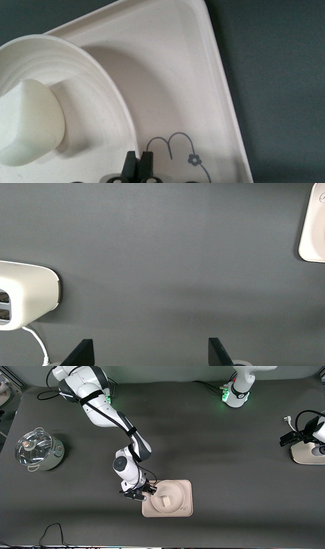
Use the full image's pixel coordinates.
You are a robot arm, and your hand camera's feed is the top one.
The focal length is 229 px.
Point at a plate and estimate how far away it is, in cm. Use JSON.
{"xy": [78, 49], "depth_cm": 15.4}
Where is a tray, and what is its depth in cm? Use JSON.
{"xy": [179, 58], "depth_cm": 18.3}
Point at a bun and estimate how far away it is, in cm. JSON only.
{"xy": [28, 122], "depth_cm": 15.3}
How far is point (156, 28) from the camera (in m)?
0.192
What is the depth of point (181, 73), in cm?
18.2
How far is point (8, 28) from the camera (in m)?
0.256
